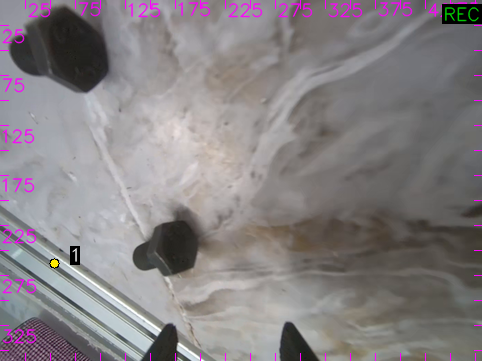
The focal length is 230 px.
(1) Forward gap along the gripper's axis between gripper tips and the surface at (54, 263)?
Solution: 75 millimetres.
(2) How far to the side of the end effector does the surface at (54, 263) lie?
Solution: Left 128 millimetres.
